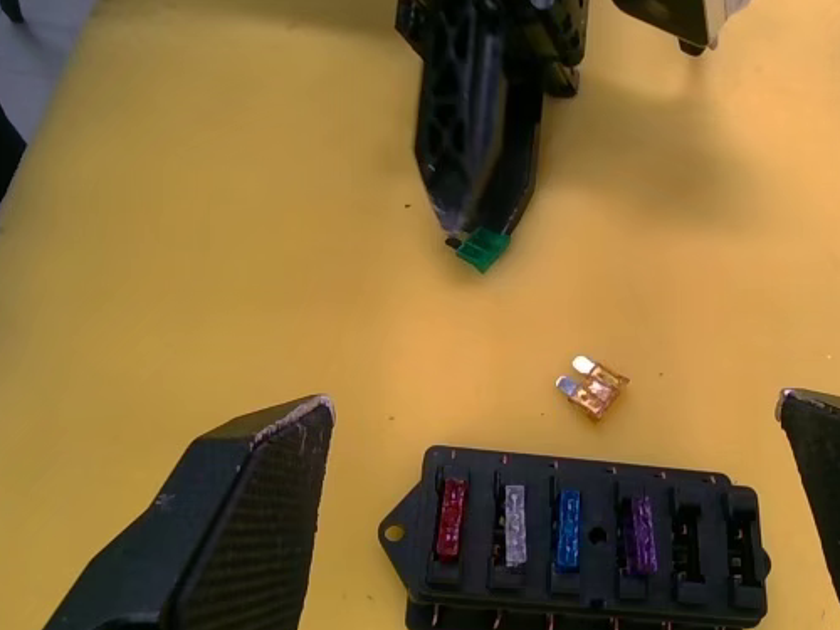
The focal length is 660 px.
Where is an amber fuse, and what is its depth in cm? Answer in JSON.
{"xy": [595, 390], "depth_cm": 21.0}
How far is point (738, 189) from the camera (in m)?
0.251
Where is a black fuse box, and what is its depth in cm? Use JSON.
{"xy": [582, 545], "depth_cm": 16.6}
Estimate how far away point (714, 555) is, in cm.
16.8
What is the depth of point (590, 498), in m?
0.172
